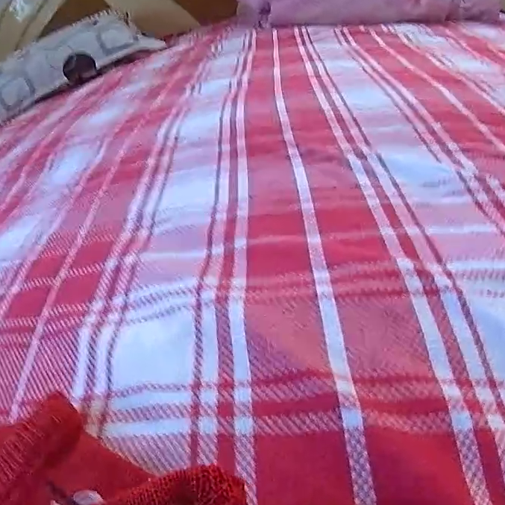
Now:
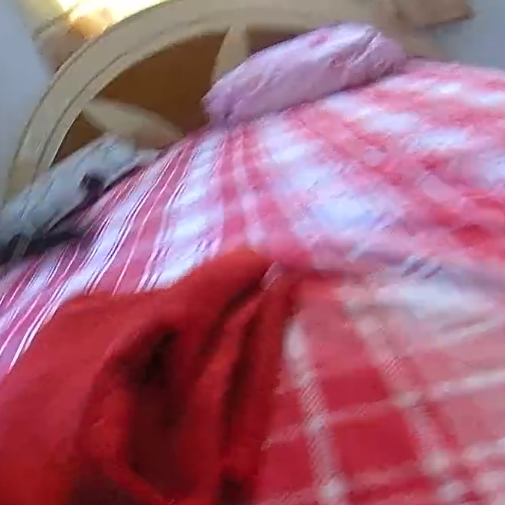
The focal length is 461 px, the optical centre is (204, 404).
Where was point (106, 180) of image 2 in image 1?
[95, 62]
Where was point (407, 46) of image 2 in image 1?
out of view
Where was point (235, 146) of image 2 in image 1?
[269, 57]
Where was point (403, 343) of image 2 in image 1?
out of view
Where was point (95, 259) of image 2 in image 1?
[37, 203]
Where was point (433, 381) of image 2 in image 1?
out of view
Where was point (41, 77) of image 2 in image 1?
out of view
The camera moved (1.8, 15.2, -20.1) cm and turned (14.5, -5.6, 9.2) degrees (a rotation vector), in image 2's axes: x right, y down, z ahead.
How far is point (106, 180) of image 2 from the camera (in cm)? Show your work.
In image 1: (95, 62)
Lens distortion: too large to triangulate
Estimated depth: about 124.1 cm
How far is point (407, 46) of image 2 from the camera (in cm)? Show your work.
In image 1: out of view, so can't triangulate
Estimated depth: about 110.2 cm
